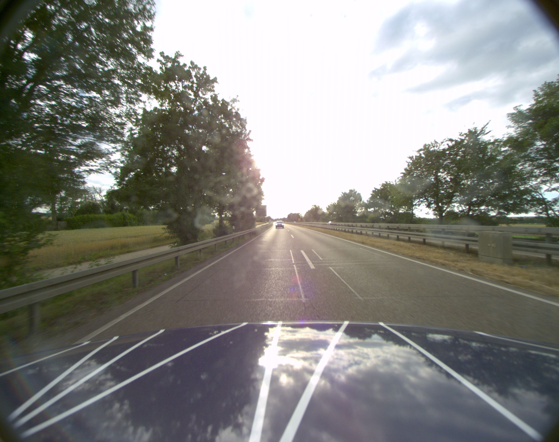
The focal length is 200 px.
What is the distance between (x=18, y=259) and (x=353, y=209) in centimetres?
5982

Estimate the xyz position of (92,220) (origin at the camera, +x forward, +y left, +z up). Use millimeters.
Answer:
(35486, 34077, 583)

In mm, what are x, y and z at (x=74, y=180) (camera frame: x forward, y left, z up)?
(6799, 7123, 1483)

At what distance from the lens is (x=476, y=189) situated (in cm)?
2348

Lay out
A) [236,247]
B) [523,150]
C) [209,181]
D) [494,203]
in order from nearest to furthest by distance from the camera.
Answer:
[209,181] < [236,247] < [523,150] < [494,203]

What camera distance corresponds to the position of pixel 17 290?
15.5 feet

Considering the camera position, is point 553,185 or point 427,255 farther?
point 553,185

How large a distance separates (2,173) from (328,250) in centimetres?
1126

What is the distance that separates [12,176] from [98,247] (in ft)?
41.9

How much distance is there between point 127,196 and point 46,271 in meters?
6.46

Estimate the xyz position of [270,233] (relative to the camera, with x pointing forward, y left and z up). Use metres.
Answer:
(26.43, 1.43, -1.36)

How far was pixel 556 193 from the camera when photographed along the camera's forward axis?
1525cm

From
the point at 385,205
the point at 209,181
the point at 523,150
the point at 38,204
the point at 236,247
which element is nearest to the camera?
the point at 38,204

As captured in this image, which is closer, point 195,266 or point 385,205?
point 195,266

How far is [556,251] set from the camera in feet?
18.2

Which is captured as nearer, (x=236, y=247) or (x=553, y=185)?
(x=236, y=247)

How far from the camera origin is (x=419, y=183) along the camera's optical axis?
23.8 metres

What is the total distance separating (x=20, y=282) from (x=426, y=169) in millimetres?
34577

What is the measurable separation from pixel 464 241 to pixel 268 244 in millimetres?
10424

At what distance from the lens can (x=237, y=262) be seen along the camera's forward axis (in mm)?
8021

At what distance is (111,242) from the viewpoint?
16366mm

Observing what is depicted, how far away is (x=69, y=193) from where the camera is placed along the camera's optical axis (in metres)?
6.66

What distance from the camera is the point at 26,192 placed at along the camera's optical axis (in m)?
5.12
